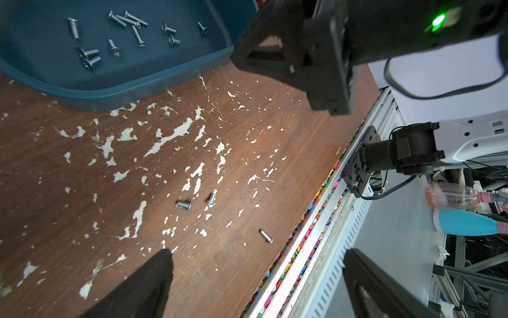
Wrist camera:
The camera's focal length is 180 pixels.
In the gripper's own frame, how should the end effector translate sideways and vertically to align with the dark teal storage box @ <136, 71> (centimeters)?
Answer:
13.5 cm to the left, then 7.8 cm up
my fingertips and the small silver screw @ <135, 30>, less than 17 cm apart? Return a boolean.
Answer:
false
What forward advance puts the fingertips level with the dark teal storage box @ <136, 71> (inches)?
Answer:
6.2 in
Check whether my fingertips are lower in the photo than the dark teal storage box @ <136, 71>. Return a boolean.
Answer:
true
